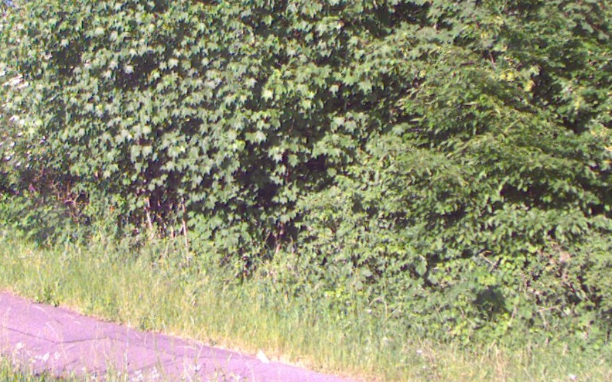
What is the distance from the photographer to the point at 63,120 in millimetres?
11167

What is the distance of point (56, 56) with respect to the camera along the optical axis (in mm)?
10485

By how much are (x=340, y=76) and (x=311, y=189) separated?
2.11m

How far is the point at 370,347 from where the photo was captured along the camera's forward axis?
8275 millimetres

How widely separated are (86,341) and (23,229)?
186 inches

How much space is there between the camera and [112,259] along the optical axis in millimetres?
10727

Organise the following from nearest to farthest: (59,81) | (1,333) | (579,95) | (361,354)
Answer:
(1,333), (361,354), (579,95), (59,81)

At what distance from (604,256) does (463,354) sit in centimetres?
161

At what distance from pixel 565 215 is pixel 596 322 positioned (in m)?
1.07

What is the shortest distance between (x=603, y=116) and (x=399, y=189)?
7.22 ft

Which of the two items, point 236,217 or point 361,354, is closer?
point 361,354

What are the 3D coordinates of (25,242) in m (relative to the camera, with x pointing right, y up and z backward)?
(-4.34, -0.76, -11.34)

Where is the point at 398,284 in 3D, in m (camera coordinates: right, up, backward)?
(1.02, -1.04, -9.18)

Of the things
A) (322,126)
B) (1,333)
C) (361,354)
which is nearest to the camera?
(1,333)

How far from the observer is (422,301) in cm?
912

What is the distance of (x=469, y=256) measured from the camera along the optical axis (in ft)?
31.2

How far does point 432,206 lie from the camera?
8695mm

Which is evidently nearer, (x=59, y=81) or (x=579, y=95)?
(x=579, y=95)

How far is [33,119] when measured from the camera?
485 inches

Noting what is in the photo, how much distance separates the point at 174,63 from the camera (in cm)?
946

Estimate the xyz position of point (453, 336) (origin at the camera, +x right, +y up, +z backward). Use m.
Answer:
(1.45, -1.42, -8.15)

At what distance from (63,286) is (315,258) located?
10.5ft

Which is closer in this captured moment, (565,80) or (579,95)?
(579,95)
